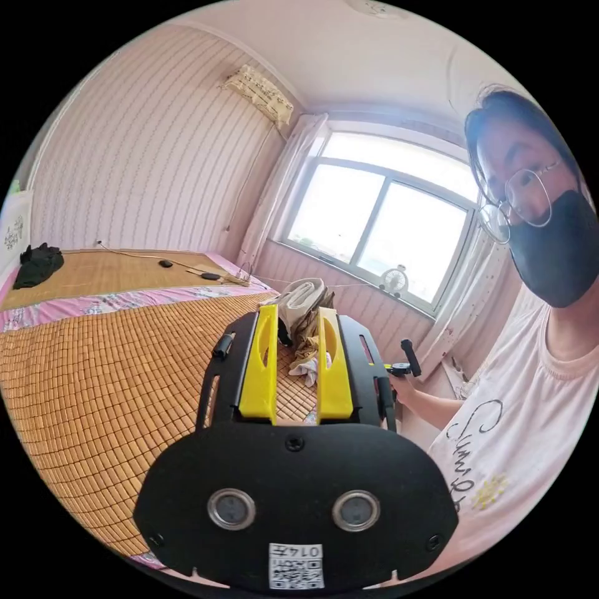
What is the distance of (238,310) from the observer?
3.301 ft

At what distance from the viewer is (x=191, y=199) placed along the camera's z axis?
1.392 metres

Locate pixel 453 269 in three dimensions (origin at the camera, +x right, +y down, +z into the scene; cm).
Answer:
(171.3, -42.2, 153.0)

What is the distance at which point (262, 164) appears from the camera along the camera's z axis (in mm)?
1730

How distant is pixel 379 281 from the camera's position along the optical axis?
74.99 inches

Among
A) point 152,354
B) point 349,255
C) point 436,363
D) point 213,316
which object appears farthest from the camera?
point 349,255

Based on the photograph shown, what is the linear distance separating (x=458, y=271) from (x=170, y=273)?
109.66 inches

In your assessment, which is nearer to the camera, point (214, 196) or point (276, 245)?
point (214, 196)

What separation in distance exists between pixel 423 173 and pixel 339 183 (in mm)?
1064

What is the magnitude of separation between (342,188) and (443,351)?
2210 millimetres

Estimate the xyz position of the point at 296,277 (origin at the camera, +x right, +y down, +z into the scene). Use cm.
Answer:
(-8.6, -38.3, 224.9)

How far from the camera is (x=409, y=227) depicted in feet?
5.463

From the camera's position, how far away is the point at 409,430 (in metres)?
1.253

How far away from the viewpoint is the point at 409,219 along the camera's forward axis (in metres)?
1.644

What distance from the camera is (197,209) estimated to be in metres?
1.512

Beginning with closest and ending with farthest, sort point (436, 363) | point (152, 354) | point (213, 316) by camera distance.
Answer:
point (152, 354) < point (213, 316) < point (436, 363)

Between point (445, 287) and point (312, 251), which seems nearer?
point (445, 287)

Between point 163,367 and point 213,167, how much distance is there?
195.1 cm

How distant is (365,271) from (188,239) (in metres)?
2.065

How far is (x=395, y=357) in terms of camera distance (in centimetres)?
188.2

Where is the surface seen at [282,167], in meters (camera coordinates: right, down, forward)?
(-0.252, -1.720, 1.757)

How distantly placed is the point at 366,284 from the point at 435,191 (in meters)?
1.420
